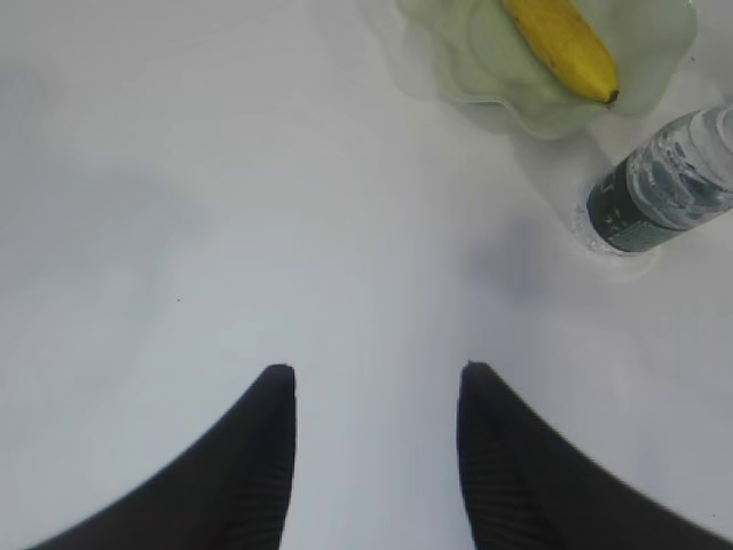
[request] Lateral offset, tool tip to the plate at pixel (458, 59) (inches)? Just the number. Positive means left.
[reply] -2.7
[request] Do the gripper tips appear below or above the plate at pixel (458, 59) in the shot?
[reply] below
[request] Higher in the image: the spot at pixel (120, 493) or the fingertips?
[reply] the fingertips
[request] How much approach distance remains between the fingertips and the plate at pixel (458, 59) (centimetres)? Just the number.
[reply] 37.4
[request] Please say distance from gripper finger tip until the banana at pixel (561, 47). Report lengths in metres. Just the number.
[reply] 0.374
